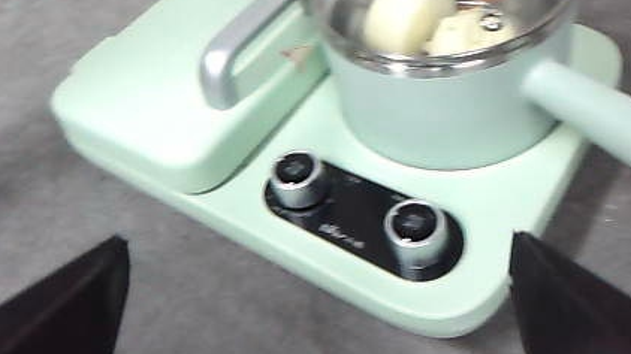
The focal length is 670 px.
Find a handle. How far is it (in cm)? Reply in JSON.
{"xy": [606, 115], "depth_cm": 34.2}
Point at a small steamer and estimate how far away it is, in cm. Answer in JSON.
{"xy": [447, 97], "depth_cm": 37.0}
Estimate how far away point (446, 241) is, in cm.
37.0
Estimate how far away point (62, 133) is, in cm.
60.9
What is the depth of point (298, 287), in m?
0.442
